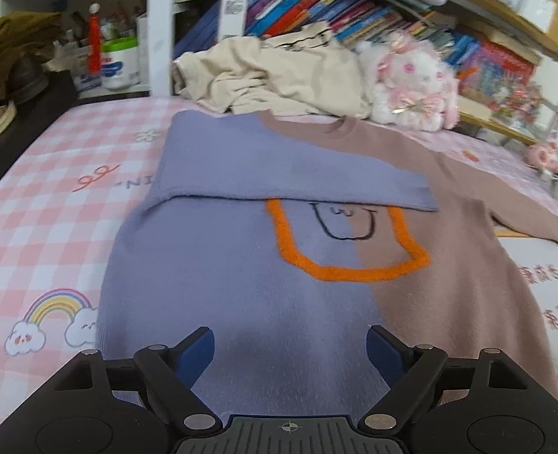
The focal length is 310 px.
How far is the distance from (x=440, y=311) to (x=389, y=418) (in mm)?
190

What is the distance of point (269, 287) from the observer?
0.21 m

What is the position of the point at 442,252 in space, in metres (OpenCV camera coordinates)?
(0.158, 0.021, 0.267)

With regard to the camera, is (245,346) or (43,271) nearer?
(245,346)

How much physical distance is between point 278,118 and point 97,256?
32.9 centimetres

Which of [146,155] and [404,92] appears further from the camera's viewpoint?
[404,92]

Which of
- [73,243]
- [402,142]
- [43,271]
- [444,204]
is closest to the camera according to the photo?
[43,271]

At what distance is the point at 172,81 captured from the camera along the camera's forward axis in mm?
479

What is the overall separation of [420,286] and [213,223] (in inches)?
7.09

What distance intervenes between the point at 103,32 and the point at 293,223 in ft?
2.06

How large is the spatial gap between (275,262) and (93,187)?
0.716ft

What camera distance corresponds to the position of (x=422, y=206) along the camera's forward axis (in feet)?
1.02

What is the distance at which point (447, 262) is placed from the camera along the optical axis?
257 millimetres

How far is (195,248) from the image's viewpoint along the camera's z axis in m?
0.23

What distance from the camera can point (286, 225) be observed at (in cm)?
26.2

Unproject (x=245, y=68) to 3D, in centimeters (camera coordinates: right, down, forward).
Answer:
(-5.6, -25.7, 45.0)

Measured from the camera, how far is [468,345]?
19.1 centimetres

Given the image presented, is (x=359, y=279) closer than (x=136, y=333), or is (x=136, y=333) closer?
(x=136, y=333)

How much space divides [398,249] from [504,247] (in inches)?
6.79

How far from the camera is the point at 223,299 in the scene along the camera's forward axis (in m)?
0.20

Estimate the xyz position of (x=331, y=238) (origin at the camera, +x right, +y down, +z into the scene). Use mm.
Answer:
(45, 9, 260)

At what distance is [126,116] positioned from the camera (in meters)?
0.42

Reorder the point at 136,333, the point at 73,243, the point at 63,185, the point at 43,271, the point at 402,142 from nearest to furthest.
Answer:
the point at 136,333
the point at 43,271
the point at 73,243
the point at 63,185
the point at 402,142
